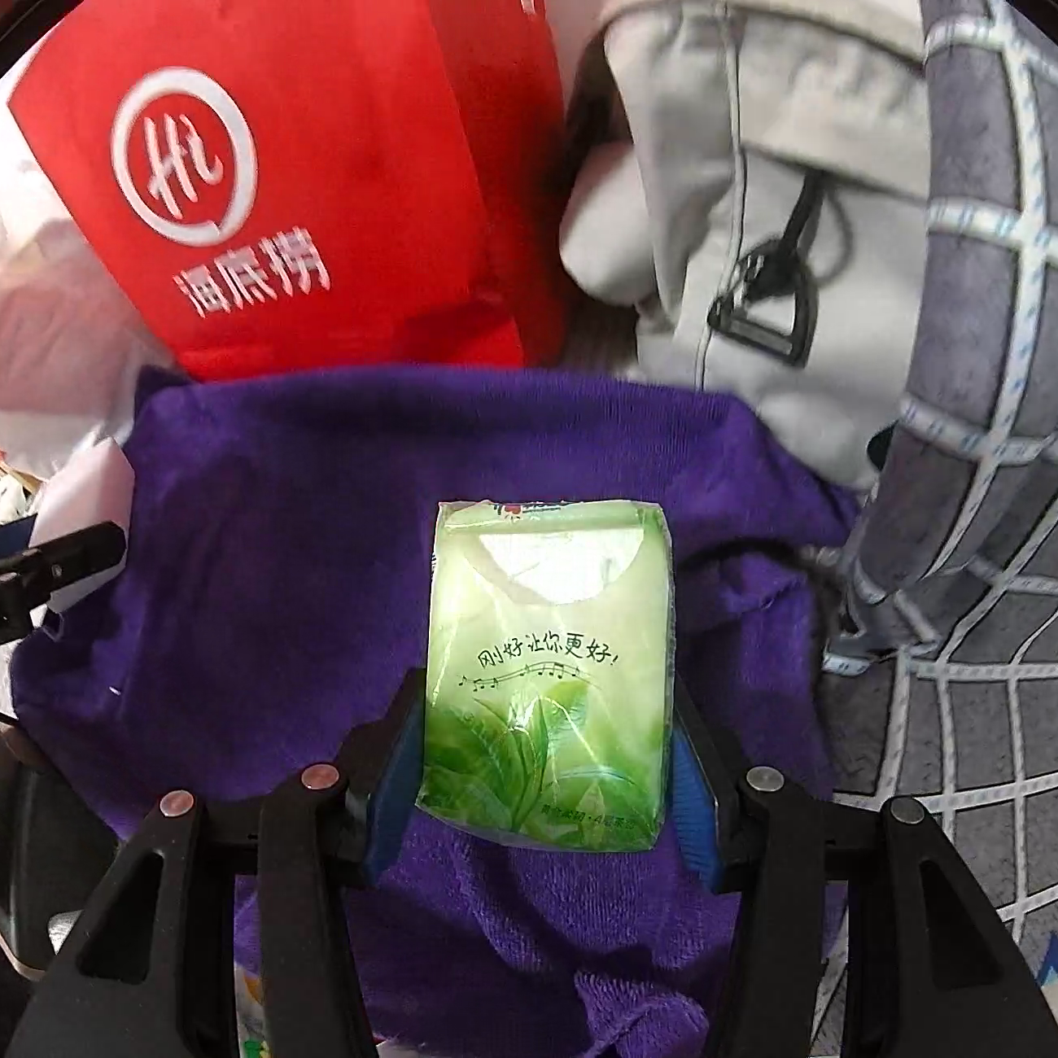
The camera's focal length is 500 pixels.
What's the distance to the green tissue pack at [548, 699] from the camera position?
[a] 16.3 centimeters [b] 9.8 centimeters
[b]
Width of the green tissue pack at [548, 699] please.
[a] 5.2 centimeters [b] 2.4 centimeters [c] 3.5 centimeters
[a]
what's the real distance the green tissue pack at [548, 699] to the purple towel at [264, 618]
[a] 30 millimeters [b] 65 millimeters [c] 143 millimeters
[c]
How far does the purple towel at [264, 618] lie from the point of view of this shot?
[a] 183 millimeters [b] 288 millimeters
[a]
